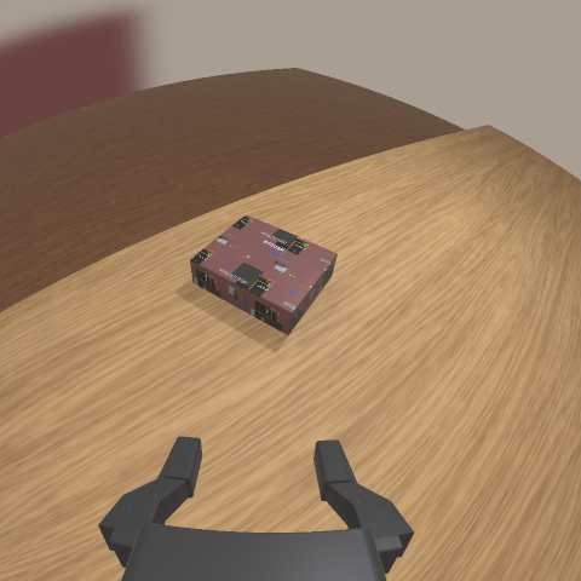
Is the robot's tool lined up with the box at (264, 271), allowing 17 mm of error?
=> no
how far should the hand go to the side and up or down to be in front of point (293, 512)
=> 26 mm right, 114 mm down
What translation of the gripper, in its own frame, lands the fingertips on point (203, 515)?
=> 42 mm left, 114 mm down, 52 mm forward
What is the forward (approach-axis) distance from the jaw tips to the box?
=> about 218 mm
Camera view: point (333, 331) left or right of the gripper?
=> right
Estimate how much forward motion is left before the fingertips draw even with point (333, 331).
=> about 203 mm
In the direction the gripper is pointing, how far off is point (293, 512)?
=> about 56 mm
